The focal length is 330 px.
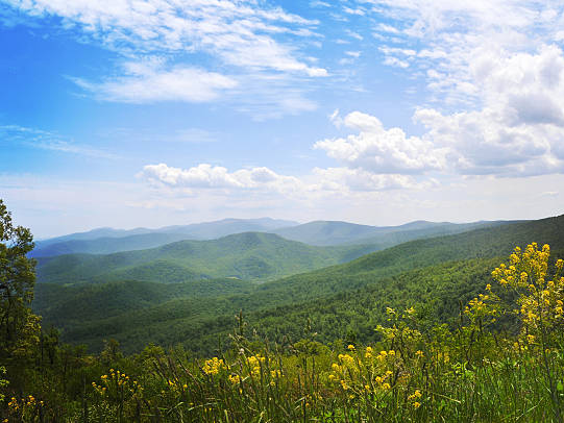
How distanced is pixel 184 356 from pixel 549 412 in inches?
165

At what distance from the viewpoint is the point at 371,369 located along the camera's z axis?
3.47m

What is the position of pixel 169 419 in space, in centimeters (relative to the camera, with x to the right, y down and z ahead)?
(-121, 224, 353)

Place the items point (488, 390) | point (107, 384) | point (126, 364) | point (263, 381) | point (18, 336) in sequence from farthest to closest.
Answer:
point (18, 336) → point (126, 364) → point (107, 384) → point (488, 390) → point (263, 381)

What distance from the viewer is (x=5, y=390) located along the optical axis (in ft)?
30.3

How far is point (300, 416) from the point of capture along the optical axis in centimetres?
323

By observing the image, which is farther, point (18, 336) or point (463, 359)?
point (18, 336)

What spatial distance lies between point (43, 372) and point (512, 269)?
36.1 feet

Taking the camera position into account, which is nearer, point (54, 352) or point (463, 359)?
point (463, 359)

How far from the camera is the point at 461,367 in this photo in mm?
3889

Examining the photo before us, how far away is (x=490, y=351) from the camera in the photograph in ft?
19.7

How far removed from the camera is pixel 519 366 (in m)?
4.13

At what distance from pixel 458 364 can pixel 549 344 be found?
6.48 ft

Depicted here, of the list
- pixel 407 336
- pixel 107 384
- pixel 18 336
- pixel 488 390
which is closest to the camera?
pixel 488 390

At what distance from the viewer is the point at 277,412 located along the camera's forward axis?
2823 millimetres

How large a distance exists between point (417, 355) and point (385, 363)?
45 centimetres

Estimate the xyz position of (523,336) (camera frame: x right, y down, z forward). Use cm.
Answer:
(405, 208, 542)

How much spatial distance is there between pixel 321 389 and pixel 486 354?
3.04 m

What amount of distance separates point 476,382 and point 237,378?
239 centimetres

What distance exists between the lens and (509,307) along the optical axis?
6773 mm

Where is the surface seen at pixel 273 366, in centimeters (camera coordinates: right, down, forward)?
(-9, 180, 381)

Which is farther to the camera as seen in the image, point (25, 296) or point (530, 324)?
point (25, 296)

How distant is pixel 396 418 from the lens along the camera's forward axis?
282 centimetres
